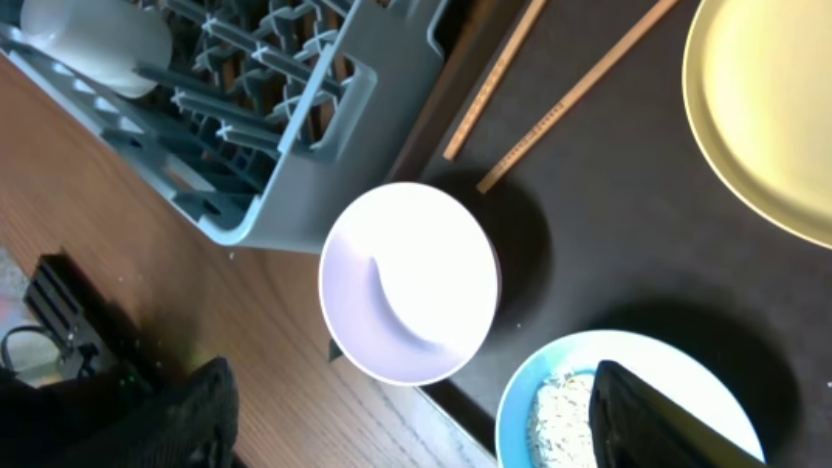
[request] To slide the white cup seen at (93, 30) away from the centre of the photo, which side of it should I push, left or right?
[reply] right
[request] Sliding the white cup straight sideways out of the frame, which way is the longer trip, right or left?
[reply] right
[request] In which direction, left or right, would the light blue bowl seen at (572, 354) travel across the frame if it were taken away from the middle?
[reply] right
